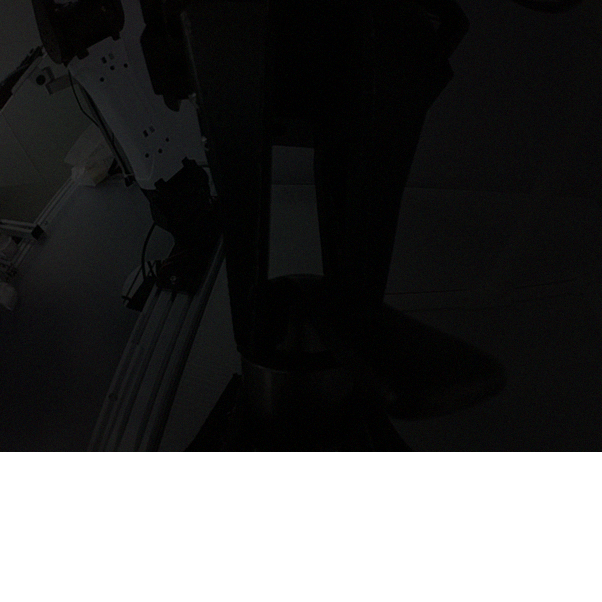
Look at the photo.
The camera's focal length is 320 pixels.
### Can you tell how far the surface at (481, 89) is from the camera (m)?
roughly 0.406 meters

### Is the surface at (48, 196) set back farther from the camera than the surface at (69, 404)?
yes

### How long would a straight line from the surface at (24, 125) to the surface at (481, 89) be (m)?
roughly 1.839 meters

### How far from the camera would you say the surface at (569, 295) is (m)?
roughly 0.349 meters

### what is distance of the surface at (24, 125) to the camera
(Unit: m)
roughly 1.180 meters

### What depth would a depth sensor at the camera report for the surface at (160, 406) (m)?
roughly 0.340 meters

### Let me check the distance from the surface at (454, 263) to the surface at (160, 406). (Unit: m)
roughly 0.443 meters

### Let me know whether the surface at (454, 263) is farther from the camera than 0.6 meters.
no

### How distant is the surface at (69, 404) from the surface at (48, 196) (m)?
roughly 1.708 meters

